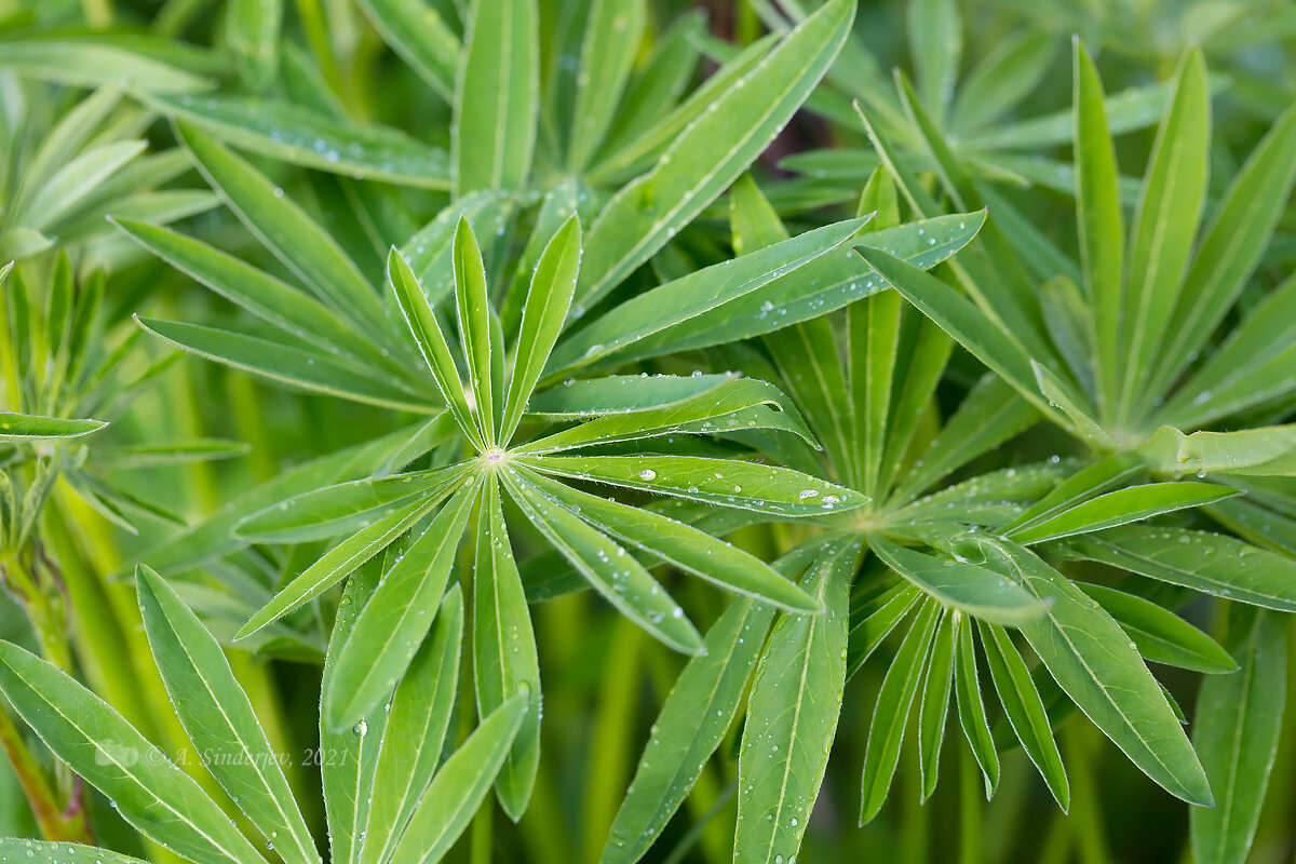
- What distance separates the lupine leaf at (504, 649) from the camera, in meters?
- Depth: 0.276m.
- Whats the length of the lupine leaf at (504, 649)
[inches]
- About 2.8in.
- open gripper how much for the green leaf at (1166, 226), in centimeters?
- 1.6cm wide.
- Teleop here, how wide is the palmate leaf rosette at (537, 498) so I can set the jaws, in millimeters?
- Close to 126mm.
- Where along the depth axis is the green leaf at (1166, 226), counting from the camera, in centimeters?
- It's about 35.0cm away.
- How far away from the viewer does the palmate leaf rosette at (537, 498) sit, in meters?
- The palmate leaf rosette at (537, 498) sits about 0.284m away.
